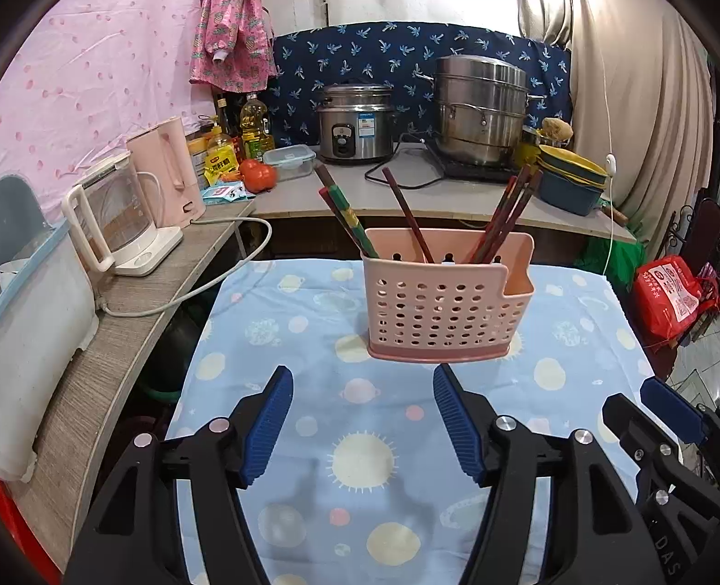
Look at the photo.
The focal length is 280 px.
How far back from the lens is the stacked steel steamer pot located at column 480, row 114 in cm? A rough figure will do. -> 57 cm.
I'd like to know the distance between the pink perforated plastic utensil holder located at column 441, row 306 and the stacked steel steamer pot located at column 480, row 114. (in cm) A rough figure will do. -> 61 cm.
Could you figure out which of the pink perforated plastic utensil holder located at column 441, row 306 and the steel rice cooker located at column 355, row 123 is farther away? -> The steel rice cooker.
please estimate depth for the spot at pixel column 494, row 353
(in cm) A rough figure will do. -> 32 cm.
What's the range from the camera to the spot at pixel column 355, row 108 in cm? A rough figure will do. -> 69 cm.
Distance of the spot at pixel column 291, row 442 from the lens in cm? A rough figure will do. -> 26 cm.
